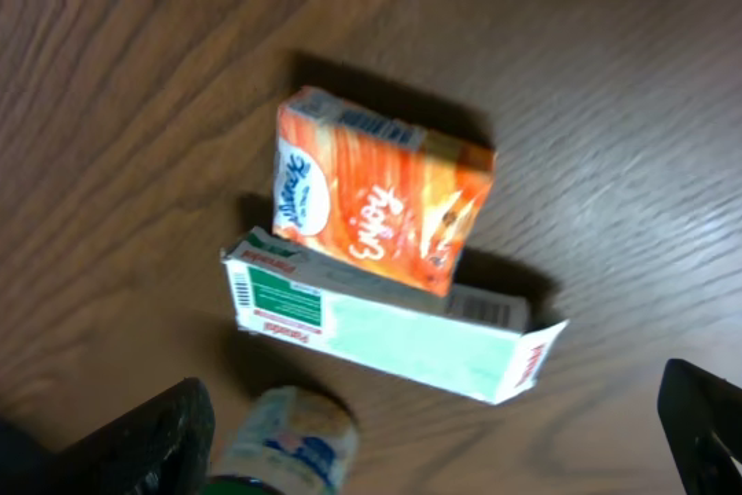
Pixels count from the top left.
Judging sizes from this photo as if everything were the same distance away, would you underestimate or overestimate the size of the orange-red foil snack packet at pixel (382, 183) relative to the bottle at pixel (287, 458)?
Overestimate.
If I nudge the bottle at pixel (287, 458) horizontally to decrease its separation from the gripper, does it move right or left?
Right.
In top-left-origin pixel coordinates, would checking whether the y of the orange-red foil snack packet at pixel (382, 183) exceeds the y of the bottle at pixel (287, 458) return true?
No.
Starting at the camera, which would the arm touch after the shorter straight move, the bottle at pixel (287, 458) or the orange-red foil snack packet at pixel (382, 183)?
The orange-red foil snack packet.
